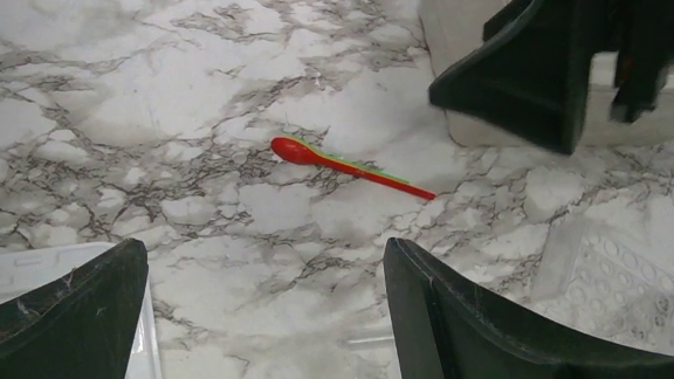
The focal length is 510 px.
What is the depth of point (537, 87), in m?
0.22
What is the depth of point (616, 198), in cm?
48.7
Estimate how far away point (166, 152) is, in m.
0.39
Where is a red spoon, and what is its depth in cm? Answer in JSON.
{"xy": [293, 150], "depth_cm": 41.2}
